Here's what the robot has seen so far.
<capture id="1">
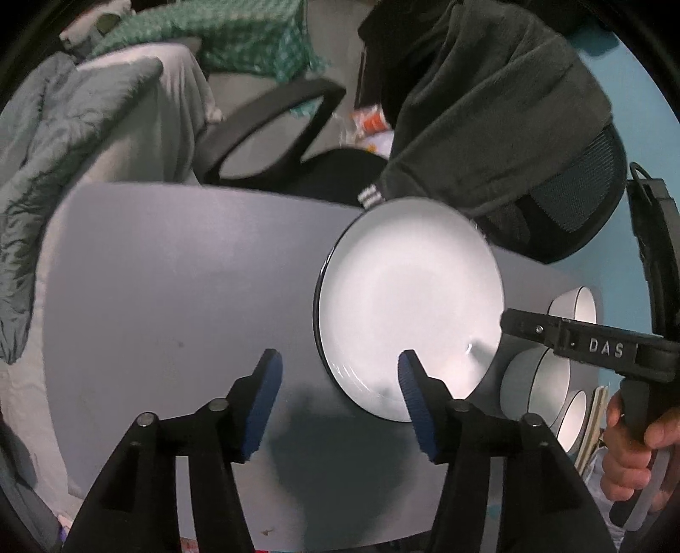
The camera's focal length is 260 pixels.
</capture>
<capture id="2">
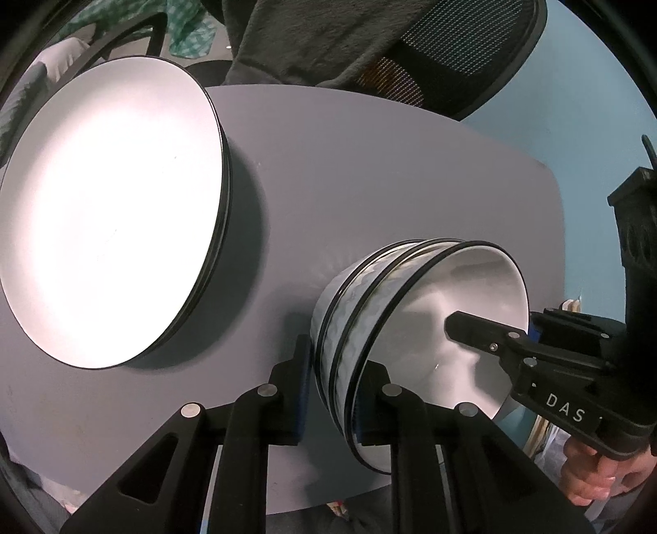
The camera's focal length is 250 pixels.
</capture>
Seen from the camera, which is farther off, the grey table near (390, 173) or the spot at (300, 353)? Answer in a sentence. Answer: The grey table near (390, 173) is further.
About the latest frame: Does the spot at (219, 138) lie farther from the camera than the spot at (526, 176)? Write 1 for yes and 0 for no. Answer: 0
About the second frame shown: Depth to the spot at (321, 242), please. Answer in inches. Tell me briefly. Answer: 6.2 inches, roughly.
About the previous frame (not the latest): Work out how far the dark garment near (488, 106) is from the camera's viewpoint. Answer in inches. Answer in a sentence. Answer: It's 10.6 inches away.
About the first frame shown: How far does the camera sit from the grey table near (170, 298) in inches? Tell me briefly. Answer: 7.1 inches or so.
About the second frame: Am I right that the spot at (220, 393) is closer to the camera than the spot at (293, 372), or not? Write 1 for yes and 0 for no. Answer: 0
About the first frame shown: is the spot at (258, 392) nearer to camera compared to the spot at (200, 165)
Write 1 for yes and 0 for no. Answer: 1
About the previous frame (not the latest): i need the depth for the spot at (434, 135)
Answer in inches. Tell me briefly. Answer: Roughly 14.3 inches.
